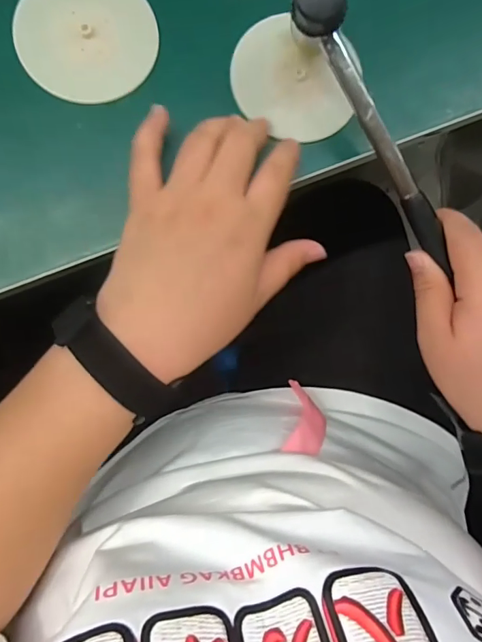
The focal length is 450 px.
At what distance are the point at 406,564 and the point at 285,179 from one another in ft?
0.69

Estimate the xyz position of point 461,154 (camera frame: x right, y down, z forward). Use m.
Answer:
(0.417, -0.317, 0.823)

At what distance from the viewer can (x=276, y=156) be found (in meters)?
0.25

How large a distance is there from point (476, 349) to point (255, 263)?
0.458 ft

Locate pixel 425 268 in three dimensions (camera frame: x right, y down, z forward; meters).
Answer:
(0.121, -0.035, 0.290)

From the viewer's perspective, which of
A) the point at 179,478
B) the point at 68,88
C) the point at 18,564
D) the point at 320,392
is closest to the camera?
the point at 18,564

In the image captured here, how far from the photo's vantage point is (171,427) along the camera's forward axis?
1.282 ft

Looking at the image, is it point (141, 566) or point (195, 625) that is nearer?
point (195, 625)

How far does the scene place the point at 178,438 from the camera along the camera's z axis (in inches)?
14.71

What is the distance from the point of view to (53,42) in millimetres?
271

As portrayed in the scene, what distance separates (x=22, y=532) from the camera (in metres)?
0.24

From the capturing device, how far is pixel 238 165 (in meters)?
0.24

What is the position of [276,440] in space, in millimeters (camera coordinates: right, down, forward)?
(28, 92, 354)

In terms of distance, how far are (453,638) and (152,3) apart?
37.7cm

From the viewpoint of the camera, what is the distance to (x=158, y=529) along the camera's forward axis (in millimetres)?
258

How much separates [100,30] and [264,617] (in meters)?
0.34

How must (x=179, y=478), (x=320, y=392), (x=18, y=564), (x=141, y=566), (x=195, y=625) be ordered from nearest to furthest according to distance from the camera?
(x=195, y=625) < (x=141, y=566) < (x=18, y=564) < (x=179, y=478) < (x=320, y=392)

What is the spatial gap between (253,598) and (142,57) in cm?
31.3

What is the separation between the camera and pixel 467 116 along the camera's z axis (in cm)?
29.9

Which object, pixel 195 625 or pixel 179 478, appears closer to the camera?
pixel 195 625

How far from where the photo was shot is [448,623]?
0.643ft

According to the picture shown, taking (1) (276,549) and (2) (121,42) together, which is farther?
(2) (121,42)

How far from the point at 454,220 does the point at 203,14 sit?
0.21 m
